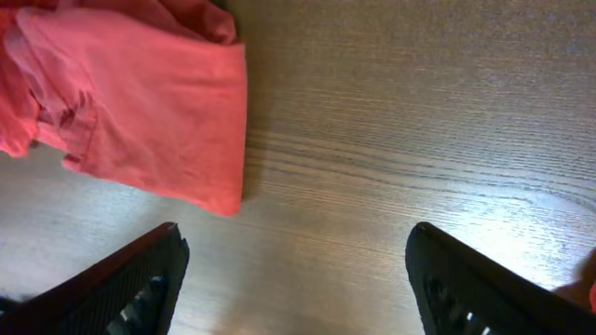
In this photo, of the spot at pixel (244, 195) and the spot at pixel (60, 195), the more distant one is the spot at pixel (60, 195).
From the lens, the spot at pixel (522, 27) is about 19.5 cm away.
Going straight from the spot at pixel (522, 27) to the spot at pixel (60, 195) covers 49.5 cm.
As far as I can tell, the spot at pixel (590, 232) is 23.1 cm from the camera.
A straight line from the spot at pixel (489, 162) to the spot at pixel (590, 232) would be 9.5 cm long.
From the lens, the spot at pixel (580, 242) is about 23.6 cm away.
